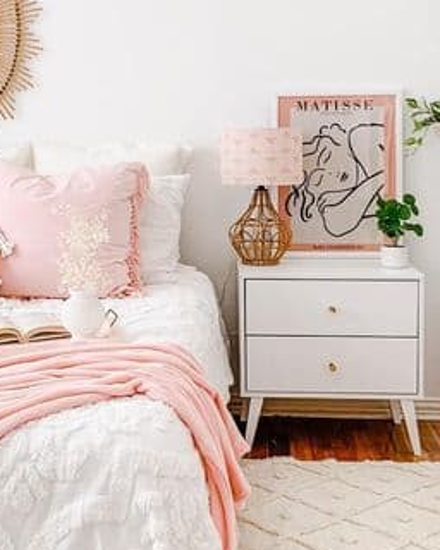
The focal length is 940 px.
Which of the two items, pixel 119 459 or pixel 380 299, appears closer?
pixel 119 459

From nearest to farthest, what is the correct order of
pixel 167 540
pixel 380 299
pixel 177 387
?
pixel 167 540 < pixel 177 387 < pixel 380 299

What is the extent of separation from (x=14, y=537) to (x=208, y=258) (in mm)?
2212

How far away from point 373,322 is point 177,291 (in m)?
0.73

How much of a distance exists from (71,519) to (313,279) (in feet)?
5.96

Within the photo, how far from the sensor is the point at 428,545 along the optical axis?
267 cm

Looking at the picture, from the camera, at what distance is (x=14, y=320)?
8.43 feet

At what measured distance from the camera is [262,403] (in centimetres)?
361

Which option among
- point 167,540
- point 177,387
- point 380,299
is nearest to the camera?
point 167,540

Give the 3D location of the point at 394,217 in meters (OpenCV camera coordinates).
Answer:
(0.64, -0.21, 3.53)

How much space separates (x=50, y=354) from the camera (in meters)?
2.20

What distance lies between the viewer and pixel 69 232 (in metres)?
3.05

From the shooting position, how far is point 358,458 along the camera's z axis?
3.37 metres

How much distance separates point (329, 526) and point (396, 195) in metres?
1.44

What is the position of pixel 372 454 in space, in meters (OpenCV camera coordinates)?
(0.54, 0.63, 3.40)

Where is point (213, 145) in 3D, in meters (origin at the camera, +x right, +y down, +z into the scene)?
(-0.03, -0.52, 3.75)

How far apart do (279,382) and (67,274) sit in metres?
0.89

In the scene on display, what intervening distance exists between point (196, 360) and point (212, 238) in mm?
1524

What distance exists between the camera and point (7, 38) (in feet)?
12.2

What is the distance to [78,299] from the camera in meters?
2.44

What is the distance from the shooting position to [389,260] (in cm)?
351

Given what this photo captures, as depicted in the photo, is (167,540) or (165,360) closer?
(167,540)

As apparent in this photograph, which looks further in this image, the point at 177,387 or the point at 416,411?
the point at 416,411
